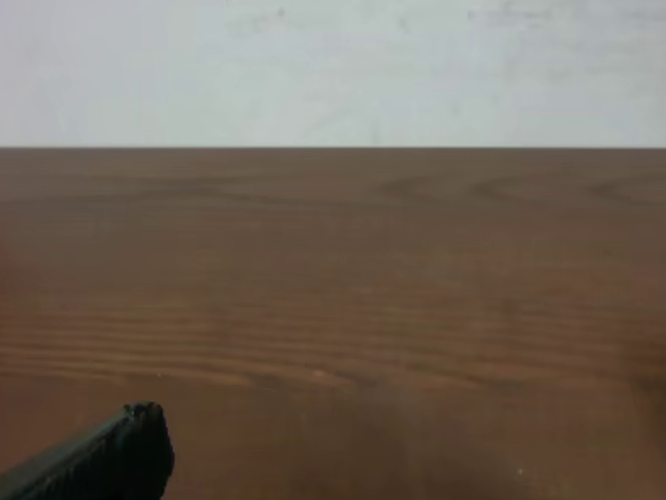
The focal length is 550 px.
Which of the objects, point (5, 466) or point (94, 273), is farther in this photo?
point (94, 273)

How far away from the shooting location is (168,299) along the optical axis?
42.8 cm

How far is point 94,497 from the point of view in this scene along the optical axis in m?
0.083

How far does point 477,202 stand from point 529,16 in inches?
7.94

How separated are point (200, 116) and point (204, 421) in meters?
0.428

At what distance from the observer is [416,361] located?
34.2cm

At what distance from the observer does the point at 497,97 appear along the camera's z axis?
576 millimetres

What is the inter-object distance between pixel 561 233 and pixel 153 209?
14.94 inches

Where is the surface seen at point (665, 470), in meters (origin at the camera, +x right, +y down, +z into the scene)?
(0.166, 0.111, 0.256)

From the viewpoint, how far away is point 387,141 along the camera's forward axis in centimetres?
63.0

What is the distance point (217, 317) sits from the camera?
40.3 cm

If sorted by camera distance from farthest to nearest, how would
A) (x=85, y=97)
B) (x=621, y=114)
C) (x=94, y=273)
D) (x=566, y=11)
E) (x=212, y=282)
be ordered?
(x=85, y=97) > (x=621, y=114) > (x=566, y=11) > (x=94, y=273) > (x=212, y=282)

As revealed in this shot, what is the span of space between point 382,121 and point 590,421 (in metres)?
0.418

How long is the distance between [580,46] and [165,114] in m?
0.470

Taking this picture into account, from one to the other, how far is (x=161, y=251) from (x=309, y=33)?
27.5cm

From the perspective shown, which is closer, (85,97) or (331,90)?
(331,90)

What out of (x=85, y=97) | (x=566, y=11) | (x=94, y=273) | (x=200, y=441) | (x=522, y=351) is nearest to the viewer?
(x=200, y=441)

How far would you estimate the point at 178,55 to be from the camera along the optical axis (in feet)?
2.058

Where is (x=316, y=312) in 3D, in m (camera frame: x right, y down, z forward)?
(-0.010, 0.044, 0.395)

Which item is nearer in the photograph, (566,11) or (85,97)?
(566,11)

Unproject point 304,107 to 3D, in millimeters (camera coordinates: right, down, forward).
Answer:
(-31, -161, 629)

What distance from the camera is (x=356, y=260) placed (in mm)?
443

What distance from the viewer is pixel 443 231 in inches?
18.41
